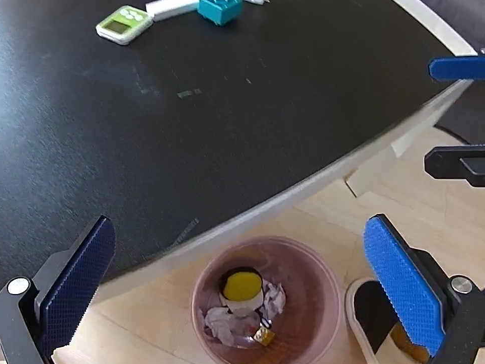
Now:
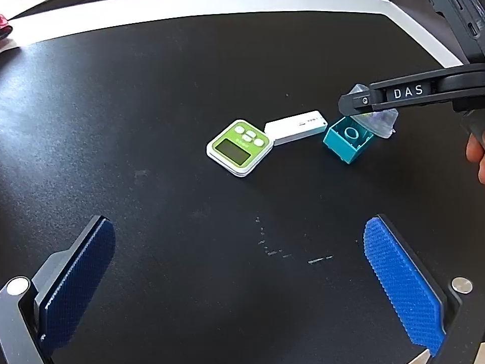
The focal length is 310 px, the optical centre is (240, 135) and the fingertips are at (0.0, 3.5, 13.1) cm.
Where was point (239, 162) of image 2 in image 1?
[121, 32]
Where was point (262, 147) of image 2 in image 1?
[142, 20]
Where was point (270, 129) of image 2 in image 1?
[150, 8]
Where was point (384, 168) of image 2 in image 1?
[258, 27]
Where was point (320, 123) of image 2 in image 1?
out of view
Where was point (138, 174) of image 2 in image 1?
[43, 57]
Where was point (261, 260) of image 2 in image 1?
[136, 97]
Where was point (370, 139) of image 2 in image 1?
[238, 3]
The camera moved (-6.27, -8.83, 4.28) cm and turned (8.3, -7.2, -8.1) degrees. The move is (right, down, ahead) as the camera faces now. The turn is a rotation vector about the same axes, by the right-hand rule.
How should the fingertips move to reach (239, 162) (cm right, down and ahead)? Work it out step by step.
Same point in image 1: (121, 32)
Lens distortion: too large to triangulate
Estimated depth ≈ 23.7 cm
Right of the camera = (x - centre x) × depth / focal length = (239 - 240) × 23.7 / 310 = -0.1 cm
Down from the camera = (y - centre y) × depth / focal length = (162 - 135) × 23.7 / 310 = 2.1 cm
Offset = (right, down, depth) - fingertips = (-0.1, 2.1, 23.7) - (0.0, 3.5, 13.1) = (-0.1, -1.4, 10.6) cm
Between the fingers? no
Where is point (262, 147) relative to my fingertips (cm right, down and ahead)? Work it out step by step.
Same point in image 1: (142, 20)
Lens distortion: too large to triangulate
Estimated depth ≈ 25.0 cm
Right of the camera = (x - centre x) × depth / focal length = (262 - 240) × 25.0 / 310 = 1.8 cm
Down from the camera = (y - centre y) × depth / focal length = (147 - 135) × 25.0 / 310 = 1.0 cm
Offset = (right, down, depth) - fingertips = (1.8, 1.0, 25.0) - (0.0, 3.5, 13.1) = (1.8, -2.5, 11.9) cm
Between the fingers? no
